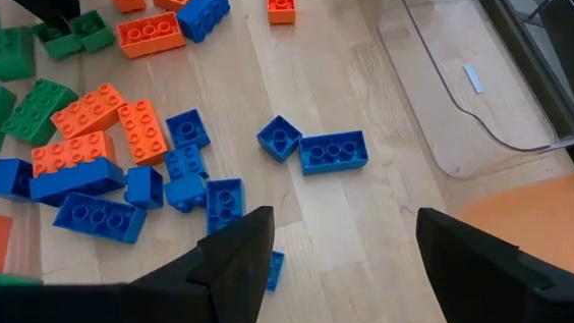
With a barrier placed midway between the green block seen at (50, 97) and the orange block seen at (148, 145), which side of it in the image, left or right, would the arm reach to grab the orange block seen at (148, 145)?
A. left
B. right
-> B
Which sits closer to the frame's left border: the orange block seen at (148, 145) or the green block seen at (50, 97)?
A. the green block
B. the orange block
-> A
